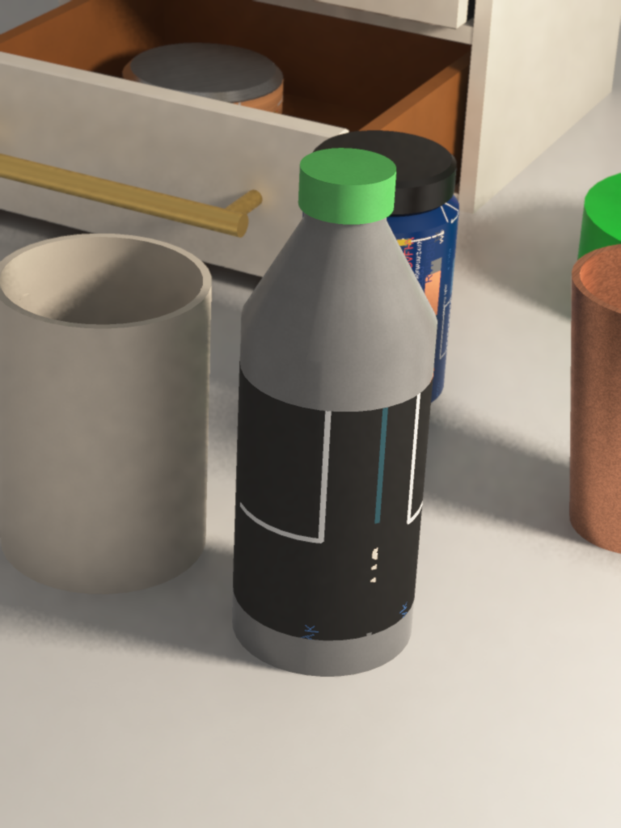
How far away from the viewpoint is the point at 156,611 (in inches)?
27.98

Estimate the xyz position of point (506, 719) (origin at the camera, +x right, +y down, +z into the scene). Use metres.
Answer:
(0.065, 0.101, 0.666)

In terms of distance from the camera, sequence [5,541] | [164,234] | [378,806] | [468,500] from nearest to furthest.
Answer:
[378,806]
[5,541]
[468,500]
[164,234]

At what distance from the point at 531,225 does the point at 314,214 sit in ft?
1.364

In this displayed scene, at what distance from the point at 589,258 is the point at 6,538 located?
0.237 meters

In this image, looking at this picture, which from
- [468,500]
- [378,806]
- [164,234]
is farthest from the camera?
[164,234]

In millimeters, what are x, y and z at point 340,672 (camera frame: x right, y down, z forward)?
(10, 87, 681)

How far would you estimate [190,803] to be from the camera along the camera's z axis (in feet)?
2.041

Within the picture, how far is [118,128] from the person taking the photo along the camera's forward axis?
931 mm

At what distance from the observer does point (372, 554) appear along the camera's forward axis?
661 mm

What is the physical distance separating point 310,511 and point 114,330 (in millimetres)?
89

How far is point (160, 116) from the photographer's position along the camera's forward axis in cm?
91.7

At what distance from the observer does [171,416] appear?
0.695 metres

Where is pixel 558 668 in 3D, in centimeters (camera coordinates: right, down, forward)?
(8.5, 8.7, 69.2)

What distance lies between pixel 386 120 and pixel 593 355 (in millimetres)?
256

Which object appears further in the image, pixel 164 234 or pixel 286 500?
pixel 164 234

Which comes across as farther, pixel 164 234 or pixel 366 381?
pixel 164 234

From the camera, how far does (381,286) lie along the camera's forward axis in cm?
62.6

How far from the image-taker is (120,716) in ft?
2.159

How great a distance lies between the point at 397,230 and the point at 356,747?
22.8 cm

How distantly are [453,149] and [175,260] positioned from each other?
0.331m

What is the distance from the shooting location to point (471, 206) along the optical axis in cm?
102.8

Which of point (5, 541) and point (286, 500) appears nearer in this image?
point (286, 500)
